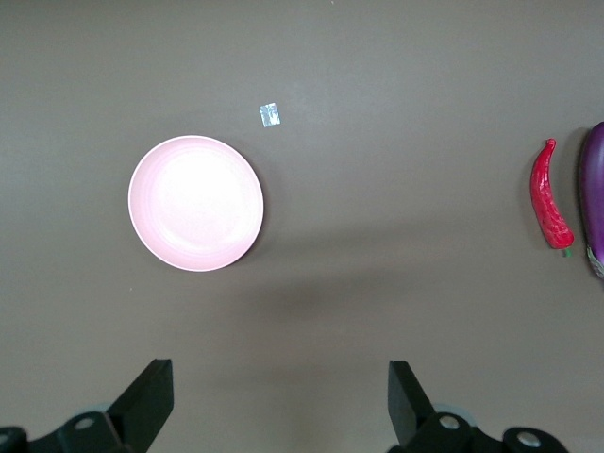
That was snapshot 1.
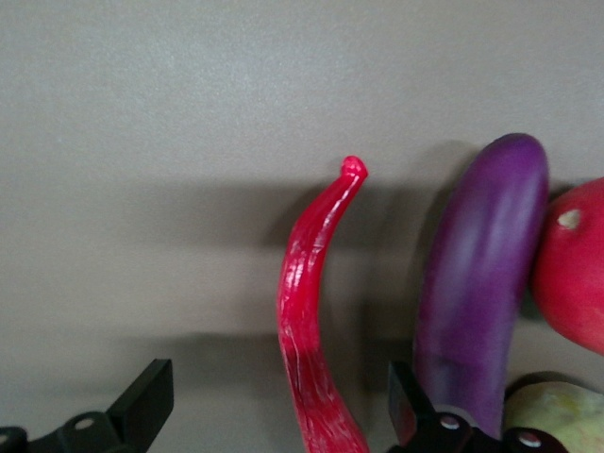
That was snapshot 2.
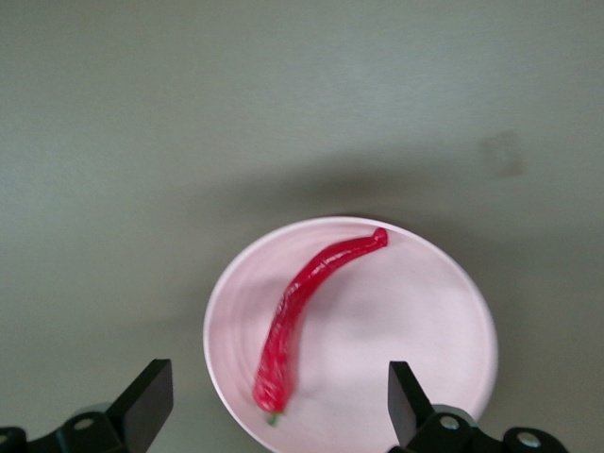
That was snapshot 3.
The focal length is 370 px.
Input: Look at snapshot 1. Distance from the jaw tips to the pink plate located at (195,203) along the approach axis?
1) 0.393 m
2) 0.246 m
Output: 1
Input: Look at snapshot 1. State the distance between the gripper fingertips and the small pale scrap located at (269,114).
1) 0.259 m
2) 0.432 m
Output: 2
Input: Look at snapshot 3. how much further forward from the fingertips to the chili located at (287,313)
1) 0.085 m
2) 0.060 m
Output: 1
